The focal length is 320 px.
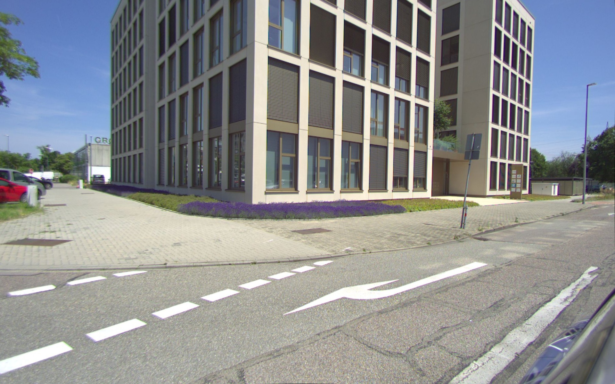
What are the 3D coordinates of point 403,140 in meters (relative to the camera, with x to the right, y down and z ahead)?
(7.39, -3.40, 23.49)

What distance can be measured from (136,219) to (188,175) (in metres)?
10.9

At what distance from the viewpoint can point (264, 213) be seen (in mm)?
12024

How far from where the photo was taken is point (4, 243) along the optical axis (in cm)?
747

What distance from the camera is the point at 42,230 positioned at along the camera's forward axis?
29.0ft

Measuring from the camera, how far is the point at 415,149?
81.1ft

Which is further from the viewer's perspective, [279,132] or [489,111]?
[489,111]

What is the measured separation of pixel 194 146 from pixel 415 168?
16.5 meters

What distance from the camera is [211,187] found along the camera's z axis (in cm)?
1953

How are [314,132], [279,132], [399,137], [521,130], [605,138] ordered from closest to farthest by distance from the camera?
[279,132]
[314,132]
[399,137]
[521,130]
[605,138]

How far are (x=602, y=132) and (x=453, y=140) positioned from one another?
240 feet

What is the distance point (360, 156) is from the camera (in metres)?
20.7

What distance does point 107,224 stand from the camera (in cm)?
1014

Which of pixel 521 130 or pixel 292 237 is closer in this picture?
pixel 292 237

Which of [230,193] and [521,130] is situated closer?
[230,193]

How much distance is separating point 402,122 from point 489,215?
14094 mm

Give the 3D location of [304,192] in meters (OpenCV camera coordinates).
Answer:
(0.05, 0.24, 17.44)

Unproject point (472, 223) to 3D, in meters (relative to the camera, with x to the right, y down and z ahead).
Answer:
(6.83, 1.37, 12.80)

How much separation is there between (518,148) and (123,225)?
1727 inches

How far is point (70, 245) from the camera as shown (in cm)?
738

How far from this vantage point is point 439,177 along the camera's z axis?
3502cm

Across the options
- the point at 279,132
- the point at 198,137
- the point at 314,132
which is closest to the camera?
the point at 279,132

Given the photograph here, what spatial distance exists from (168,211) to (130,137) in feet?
87.2
